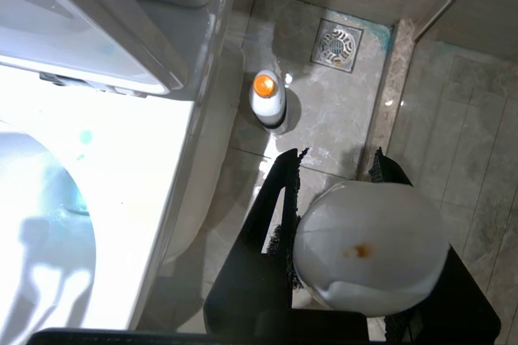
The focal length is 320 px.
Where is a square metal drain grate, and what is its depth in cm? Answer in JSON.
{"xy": [337, 41], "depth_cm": 73.9}
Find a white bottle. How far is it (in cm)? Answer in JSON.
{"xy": [267, 91], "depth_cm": 47.3}
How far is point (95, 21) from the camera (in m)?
0.189
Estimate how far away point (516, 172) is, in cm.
76.0
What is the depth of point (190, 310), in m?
0.737
